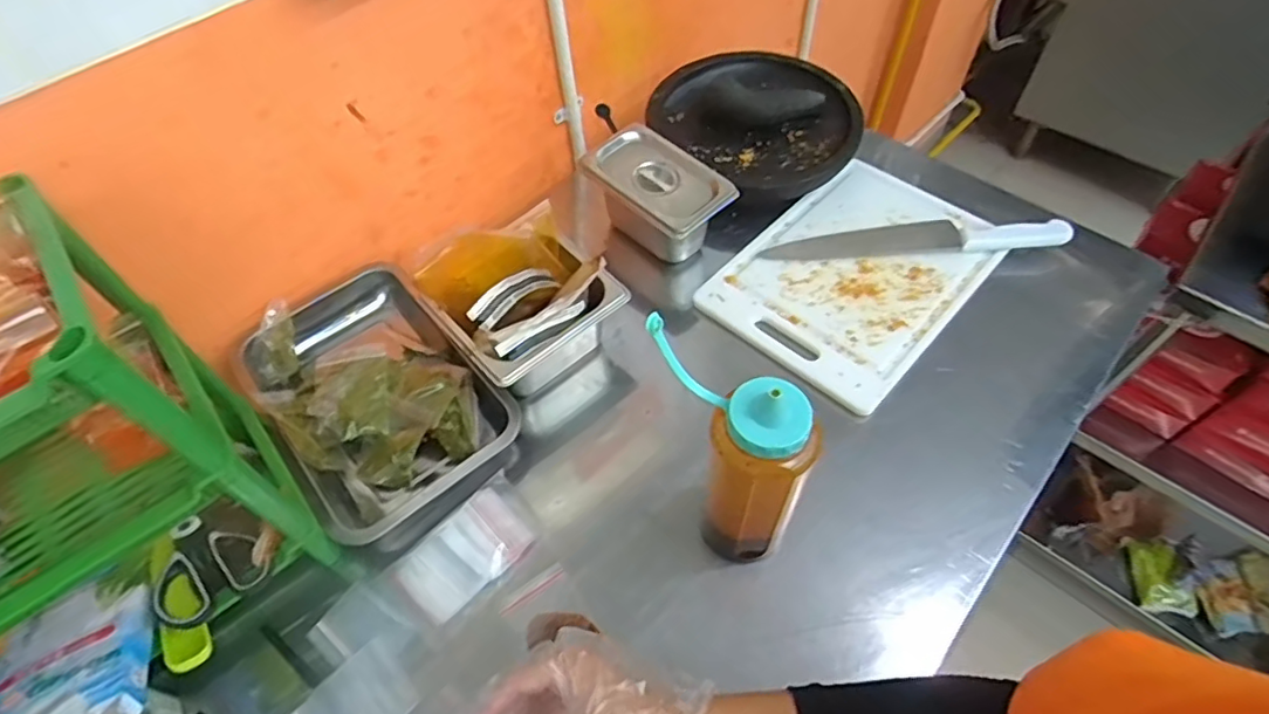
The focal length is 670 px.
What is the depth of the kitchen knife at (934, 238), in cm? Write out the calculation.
Edge pixels: (765, 248), (1073, 232)
Physical size across the view ≈ 38.0 cm
Apparent size = √((1073 − 765)² + (248 − 232)²) = 308 px
Distance = focal length × physical size / apparent size = 670 × 38.0 / 308 = 82.7 cm
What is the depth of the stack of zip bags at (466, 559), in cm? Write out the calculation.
Edge pixels: (410, 600), (522, 504)
Physical size across the view ≈ 14.2 cm
Apparent size = √((522 − 410)² + (600 − 504)²) = 148 px
Distance = focal length × physical size / apparent size = 670 × 14.2 / 148 = 64.3 cm
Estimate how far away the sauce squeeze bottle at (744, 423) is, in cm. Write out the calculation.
Edge pixels: (656, 311), (722, 558)
Physical size across the view ≈ 21.0 cm
Apparent size = √((722 − 656)² + (558 − 311)²) = 256 px
Distance = focal length × physical size / apparent size = 670 × 21.0 / 256 = 55.0 cm
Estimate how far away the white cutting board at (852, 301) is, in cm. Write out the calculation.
Edge pixels: (922, 189), (776, 362)
Physical size across the view ≈ 27.8 cm
Apparent size = √((922 − 776)² + (362 − 189)²) = 226 px
Distance = focal length × physical size / apparent size = 670 × 27.8 / 226 = 82.4 cm
